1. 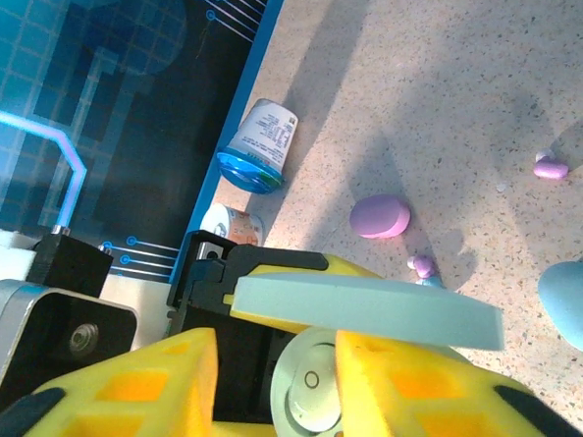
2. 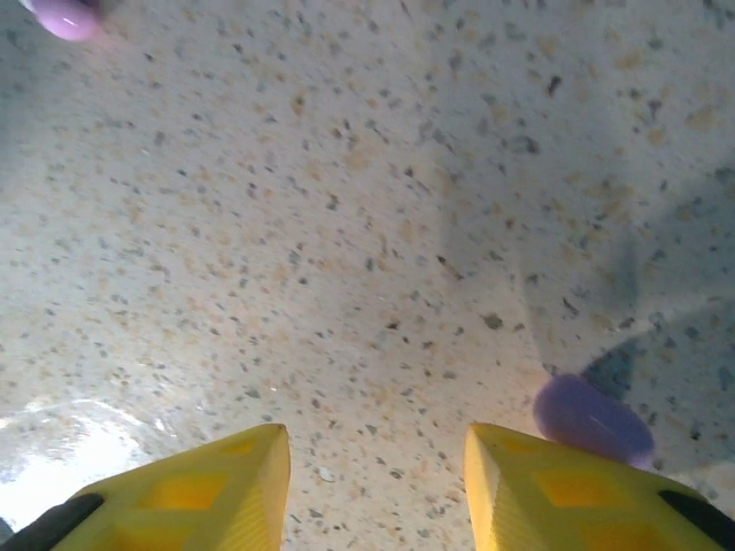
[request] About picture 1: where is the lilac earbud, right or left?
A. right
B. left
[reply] A. right
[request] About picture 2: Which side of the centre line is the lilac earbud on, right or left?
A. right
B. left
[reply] B. left
